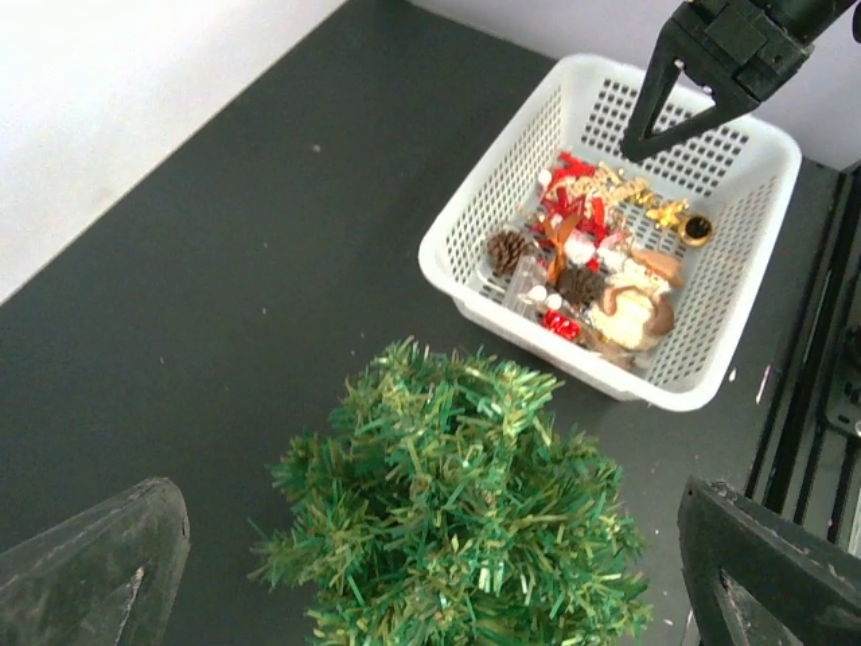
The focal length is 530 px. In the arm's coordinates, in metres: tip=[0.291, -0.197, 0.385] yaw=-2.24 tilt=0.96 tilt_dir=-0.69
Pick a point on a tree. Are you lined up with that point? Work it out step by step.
Tree: at (458, 512)
Spot straight below the gripper: (428, 558)
Offset right in the image ≈ 0.009 m
Offset up in the image ≈ 0.013 m
Image right, in the arm's axes = (cos(yaw), sin(yaw)) = (cos(-2.24), sin(-2.24)) = (-0.620, -0.784)
Image up, in the arm's axes = (-sin(yaw), cos(yaw)) = (0.784, -0.620)
Move = offset right × image right + offset up × image up = 0.009 × (-0.620, -0.784) + 0.013 × (0.784, -0.620) = (0.005, -0.015) m
Goal = tip + move = (0.291, -0.197) + (0.005, -0.015) = (0.296, -0.212) m
Distance to move = √(0.005² + (-0.015)²) = 0.016 m
Lined up (within 0.02 m)? 0.016 < 0.02, so yes
